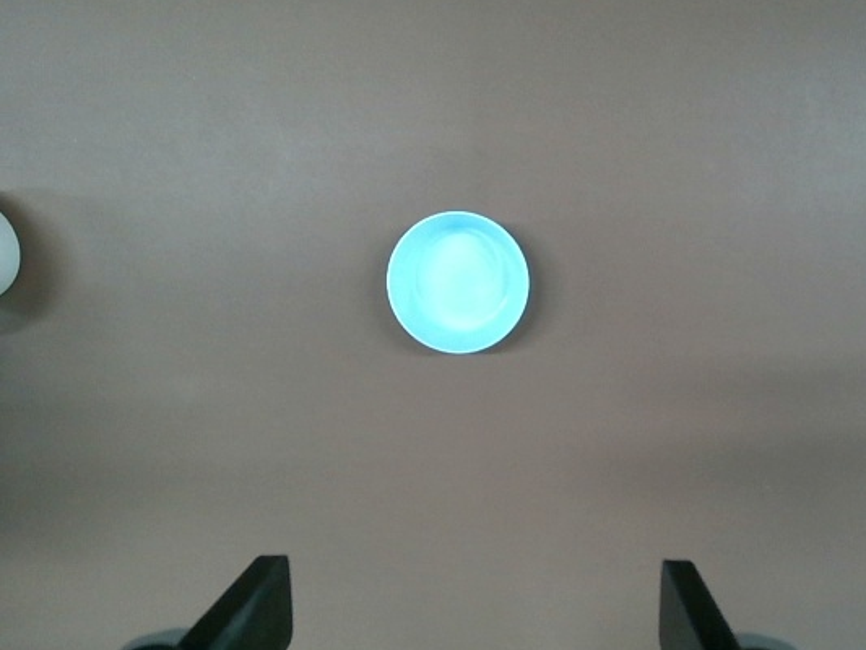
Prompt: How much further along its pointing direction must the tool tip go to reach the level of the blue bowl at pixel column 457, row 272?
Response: It's 41.6 cm.

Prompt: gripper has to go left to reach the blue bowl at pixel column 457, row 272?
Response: Yes.

